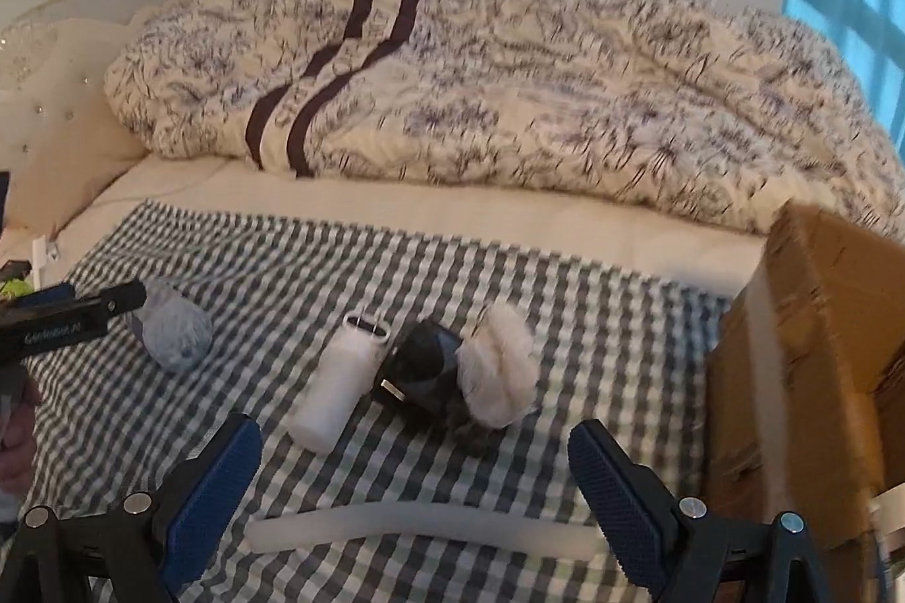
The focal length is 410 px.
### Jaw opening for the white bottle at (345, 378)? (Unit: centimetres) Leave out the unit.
3.6

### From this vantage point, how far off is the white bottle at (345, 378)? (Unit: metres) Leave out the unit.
0.257

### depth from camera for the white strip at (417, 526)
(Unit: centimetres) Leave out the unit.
21.3

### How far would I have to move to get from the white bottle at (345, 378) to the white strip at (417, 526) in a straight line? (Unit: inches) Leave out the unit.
4.1

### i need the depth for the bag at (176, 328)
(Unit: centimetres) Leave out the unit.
30.5

